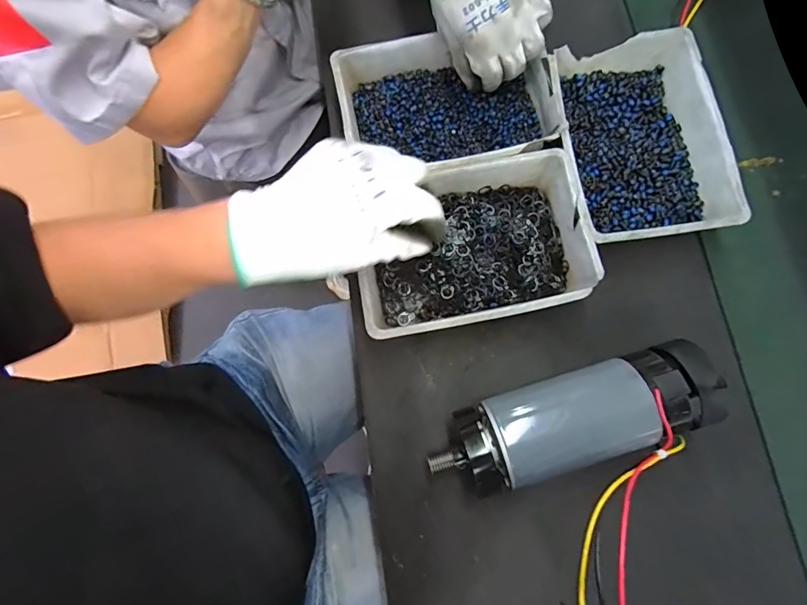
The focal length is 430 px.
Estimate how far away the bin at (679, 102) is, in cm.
41.6
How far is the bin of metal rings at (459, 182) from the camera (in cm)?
39.4
